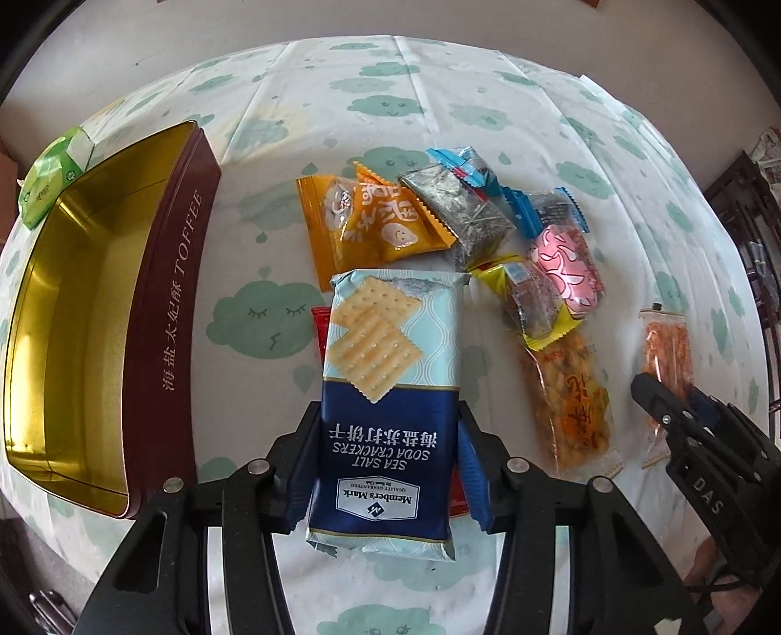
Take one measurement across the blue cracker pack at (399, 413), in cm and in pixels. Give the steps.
Real size: about 4.9 cm
Edges: (321, 410), (457, 416)
Size in the image = sqrt((457 - 321)^2 + (416 - 410)^2) = 136 px
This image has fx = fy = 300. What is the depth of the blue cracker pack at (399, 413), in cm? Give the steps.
Depth = focal length * real size / size in the image = 300 * 4.9 / 136 = 10.8 cm
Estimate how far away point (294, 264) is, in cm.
15.8
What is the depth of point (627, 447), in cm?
13.5
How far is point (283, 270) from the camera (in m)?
0.157
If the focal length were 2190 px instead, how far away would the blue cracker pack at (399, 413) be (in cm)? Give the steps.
Depth = focal length * real size / size in the image = 2190 * 4.9 / 136 = 78.9 cm
